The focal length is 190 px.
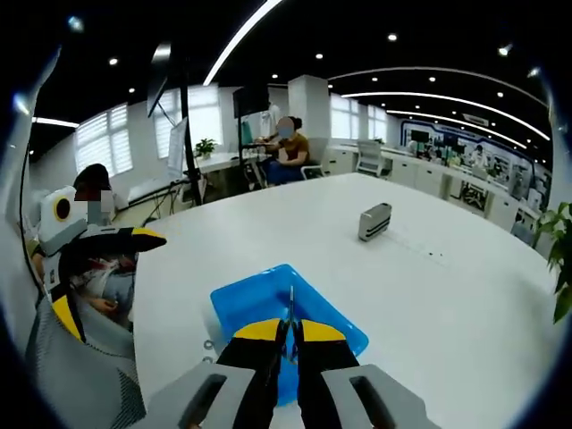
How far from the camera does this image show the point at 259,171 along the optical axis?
85.68 inches

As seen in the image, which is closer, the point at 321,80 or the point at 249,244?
the point at 249,244

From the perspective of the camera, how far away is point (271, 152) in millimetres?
2130

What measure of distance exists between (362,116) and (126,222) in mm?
6714

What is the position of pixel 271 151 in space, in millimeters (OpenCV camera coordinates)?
(-208, -915, 2130)

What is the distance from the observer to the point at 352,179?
94.1 cm

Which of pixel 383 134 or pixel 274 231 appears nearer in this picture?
pixel 274 231

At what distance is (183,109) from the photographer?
2.071ft

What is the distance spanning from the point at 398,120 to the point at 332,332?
754.5 centimetres

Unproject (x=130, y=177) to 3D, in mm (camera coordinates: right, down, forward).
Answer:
(-3456, -1104, 2949)

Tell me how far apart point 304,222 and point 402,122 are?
692.9 centimetres

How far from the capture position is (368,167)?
2607mm

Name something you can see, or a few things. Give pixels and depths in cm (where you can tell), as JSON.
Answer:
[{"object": "tweezers", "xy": [291, 315]}, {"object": "container", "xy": [246, 304], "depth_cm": 25.5}]

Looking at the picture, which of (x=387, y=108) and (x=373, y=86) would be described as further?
(x=387, y=108)

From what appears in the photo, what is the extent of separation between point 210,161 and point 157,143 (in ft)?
7.032

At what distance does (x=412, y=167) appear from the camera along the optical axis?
2.012 m

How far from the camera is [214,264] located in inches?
14.11

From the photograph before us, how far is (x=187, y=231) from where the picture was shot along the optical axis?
49.2 centimetres
